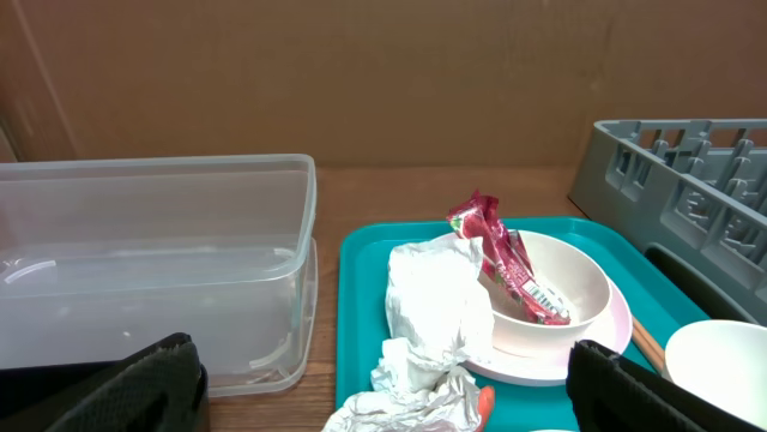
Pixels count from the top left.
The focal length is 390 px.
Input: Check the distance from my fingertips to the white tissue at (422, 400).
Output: approx. 16.1 centimeters
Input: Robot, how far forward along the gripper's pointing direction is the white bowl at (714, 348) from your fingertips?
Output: approx. 8.7 centimeters
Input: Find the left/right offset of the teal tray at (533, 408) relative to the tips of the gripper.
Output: 10.1 centimeters right
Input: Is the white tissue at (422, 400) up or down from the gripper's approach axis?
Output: down
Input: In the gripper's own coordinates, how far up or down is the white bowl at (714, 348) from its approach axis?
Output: 8.5 centimeters down
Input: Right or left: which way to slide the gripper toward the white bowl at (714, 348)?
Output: right
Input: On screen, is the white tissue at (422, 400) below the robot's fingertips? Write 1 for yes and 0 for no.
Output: 1
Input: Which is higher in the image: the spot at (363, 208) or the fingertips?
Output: the spot at (363, 208)
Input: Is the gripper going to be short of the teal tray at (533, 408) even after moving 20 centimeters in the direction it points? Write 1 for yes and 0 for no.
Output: 0
